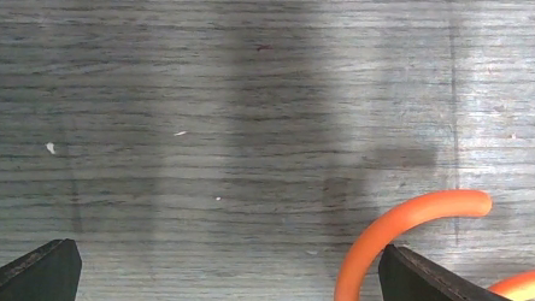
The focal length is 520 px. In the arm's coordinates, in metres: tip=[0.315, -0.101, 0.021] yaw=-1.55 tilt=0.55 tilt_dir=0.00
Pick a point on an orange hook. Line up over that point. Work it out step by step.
Orange hook: at (352, 276)
Going straight down, the gripper lands at: (226, 242)
Offset right in the image ≈ 0.035 m
Offset up in the image ≈ -0.003 m
Image right, in the arm's axes = (cos(yaw), sin(yaw)) = (cos(-1.55), sin(-1.55)) = (0.021, -1.000)
Image up, in the arm's axes = (-sin(yaw), cos(yaw)) = (1.000, 0.021)
Move = offset right × image right + offset up × image up = 0.035 × (0.021, -1.000) + (-0.003) × (1.000, 0.021) = (-0.002, -0.035) m
Target = tip + move = (0.315, -0.101) + (-0.002, -0.035) = (0.313, -0.136) m
Length of the move = √((-0.002)² + (-0.035)²) = 0.035 m
Already lined up (within 0.02 m)? 0.035 ≥ 0.02, so no
